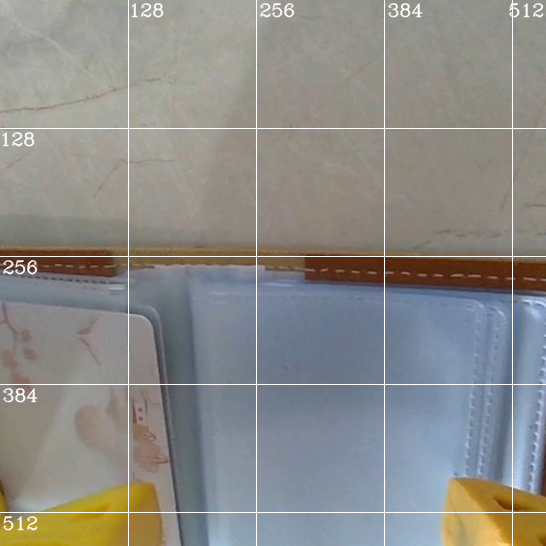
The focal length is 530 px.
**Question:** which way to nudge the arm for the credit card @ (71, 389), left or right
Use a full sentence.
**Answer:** To line up with the credit card @ (71, 389), the gripper must shift left.

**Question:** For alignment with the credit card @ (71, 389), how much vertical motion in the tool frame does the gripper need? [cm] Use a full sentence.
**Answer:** In the tool frame, the credit card @ (71, 389)'s up/down displacement from the approach line is 0.3 centimetres up.

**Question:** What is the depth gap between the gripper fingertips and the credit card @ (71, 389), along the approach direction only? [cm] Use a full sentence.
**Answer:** In the gripper's forward direction, the gap from the tips to the credit card @ (71, 389) measures 3.3 centimetres.

